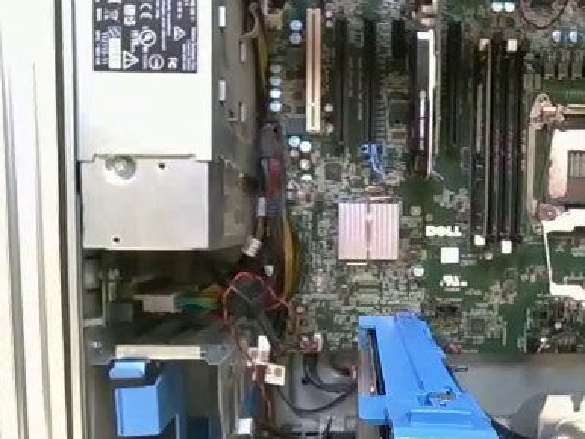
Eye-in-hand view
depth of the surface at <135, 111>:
31.4 cm
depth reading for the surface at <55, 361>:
31.3 cm
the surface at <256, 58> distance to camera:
45.4 cm
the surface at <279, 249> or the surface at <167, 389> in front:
the surface at <167, 389>
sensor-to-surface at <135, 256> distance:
35.8 cm
